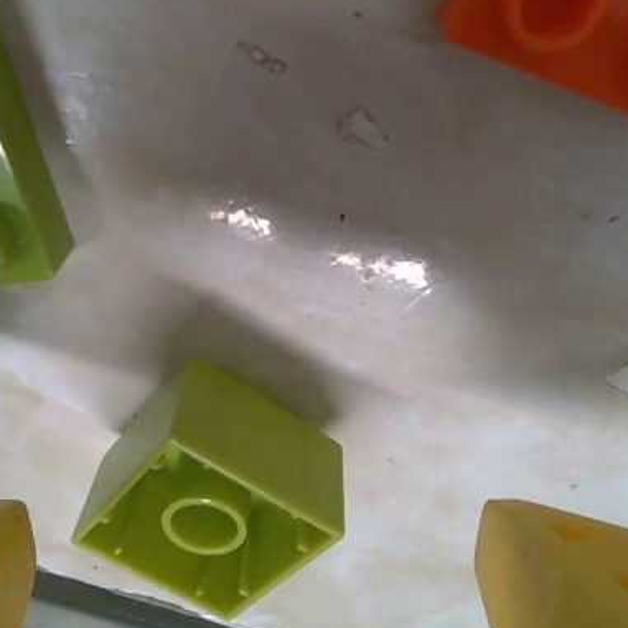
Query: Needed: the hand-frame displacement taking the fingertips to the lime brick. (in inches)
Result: Left by 0.2 inches / up by 0.1 inches / forward by 0.3 inches.
